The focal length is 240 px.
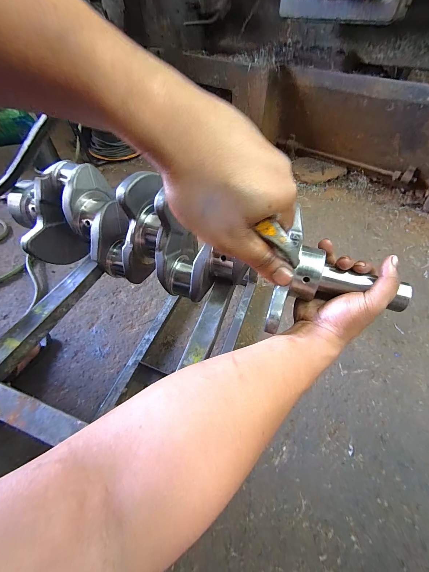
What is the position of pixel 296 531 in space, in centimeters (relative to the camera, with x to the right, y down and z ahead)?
(14.3, 42.1, 42.7)

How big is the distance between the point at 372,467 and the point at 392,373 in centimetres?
22.0

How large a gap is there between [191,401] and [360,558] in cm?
50.2

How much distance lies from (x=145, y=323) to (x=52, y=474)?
0.592m

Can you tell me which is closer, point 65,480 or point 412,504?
point 65,480

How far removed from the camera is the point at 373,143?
1043mm

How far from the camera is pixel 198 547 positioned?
0.424 metres

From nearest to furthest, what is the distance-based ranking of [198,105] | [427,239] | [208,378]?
[198,105] → [208,378] → [427,239]

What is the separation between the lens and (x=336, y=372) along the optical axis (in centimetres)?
59.5

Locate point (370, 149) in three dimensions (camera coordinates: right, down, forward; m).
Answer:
(0.720, -0.630, 1.067)

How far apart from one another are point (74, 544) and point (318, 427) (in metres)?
0.536

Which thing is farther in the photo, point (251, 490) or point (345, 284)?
point (251, 490)

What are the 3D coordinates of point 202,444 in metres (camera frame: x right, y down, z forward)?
(-0.007, 0.100, 0.158)

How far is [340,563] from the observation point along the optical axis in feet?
1.333

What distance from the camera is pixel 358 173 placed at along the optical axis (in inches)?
46.53

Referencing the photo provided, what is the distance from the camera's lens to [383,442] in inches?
19.94

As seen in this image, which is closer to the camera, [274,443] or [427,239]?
[274,443]

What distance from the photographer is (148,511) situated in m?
0.137

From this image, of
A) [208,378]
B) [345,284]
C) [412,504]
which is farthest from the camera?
[412,504]

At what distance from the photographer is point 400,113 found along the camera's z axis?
2.948ft

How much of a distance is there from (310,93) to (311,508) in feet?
4.856

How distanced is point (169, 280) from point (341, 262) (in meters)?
0.223

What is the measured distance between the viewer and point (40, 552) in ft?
0.362
